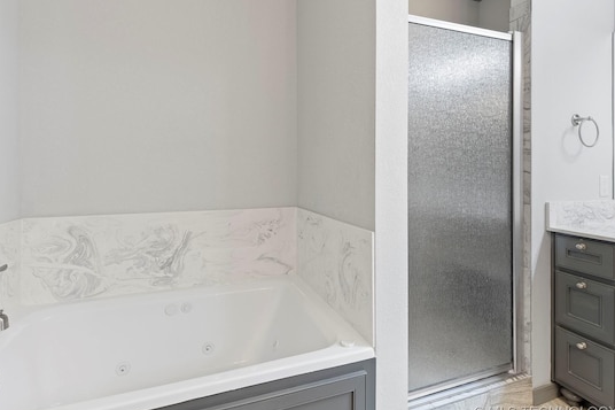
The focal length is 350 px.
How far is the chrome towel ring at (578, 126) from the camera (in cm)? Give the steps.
Edge pixels: (576, 113), (591, 148)
Actual size ≈ 22.1 cm
Apparent size = √((591 − 576)² + (148 − 113)²) = 38 px
Depth = focal length × actual size ÷ apparent size = 350 × 22.1 ÷ 38 = 203.6 cm
